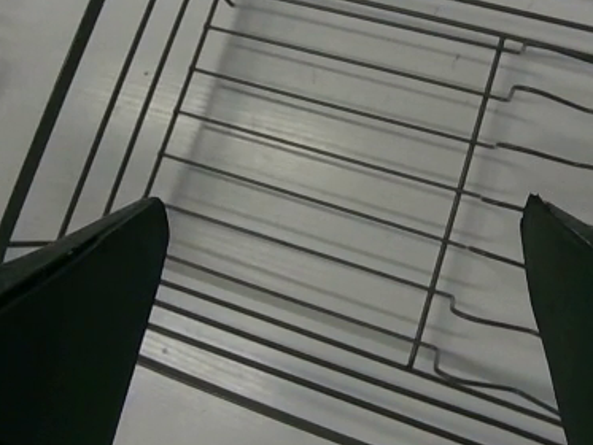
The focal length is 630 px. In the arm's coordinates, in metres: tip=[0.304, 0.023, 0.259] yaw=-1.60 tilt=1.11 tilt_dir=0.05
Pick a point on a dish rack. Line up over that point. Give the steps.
Dish rack: at (342, 75)
Spot straight below the gripper: (419, 253)
Offset right in the picture ≈ -0.048 m
Offset up in the picture ≈ 0.117 m
Picture right, in the arm's axes = (cos(yaw), sin(yaw)) = (cos(-1.60), sin(-1.60)) = (-0.029, -1.000)
Picture up, in the arm's axes = (-sin(yaw), cos(yaw)) = (1.000, -0.029)
Move = offset right × picture right + offset up × picture up = -0.048 × (-0.029, -1.000) + 0.117 × (1.000, -0.029) = (0.118, 0.045) m
Goal = tip + move = (0.304, 0.023) + (0.118, 0.045) = (0.422, 0.068) m
Distance to move = √(0.118² + 0.045²) = 0.126 m
Lined up to begin with (within 0.02 m)? 0.126 ≥ 0.02, so no
